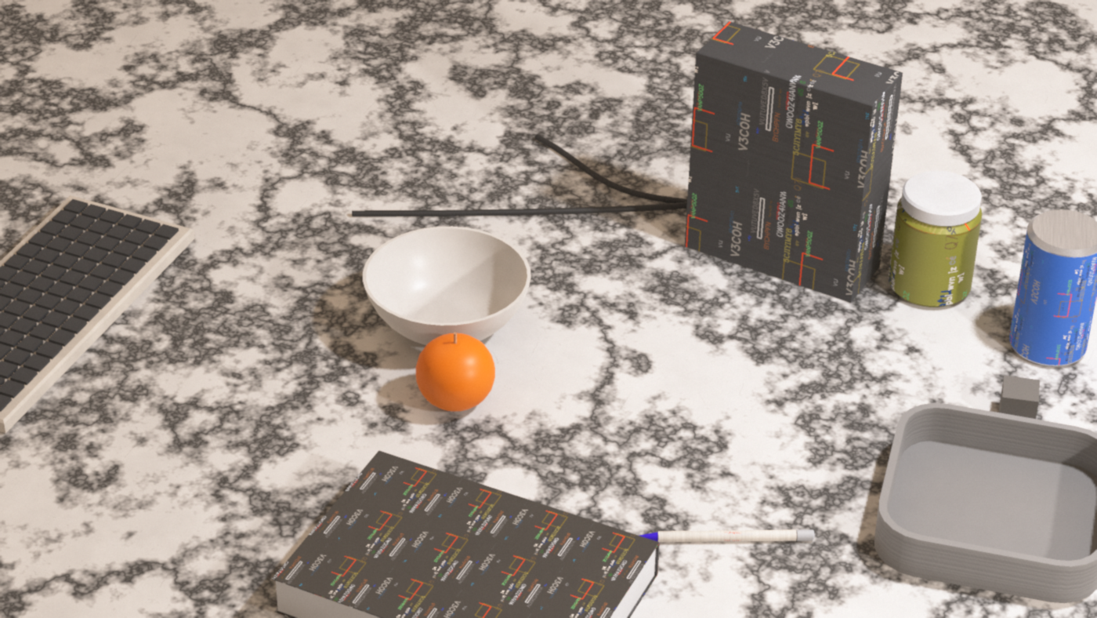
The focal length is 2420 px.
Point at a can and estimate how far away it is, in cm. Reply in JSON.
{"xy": [1056, 289], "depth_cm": 200.5}
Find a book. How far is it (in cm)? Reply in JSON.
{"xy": [458, 554], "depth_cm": 181.0}
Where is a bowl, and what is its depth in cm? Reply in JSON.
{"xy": [447, 282], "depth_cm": 212.4}
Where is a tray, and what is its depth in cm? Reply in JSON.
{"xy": [991, 503], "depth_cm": 191.2}
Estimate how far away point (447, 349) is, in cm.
196.8
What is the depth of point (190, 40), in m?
2.470
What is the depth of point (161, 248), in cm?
215.2
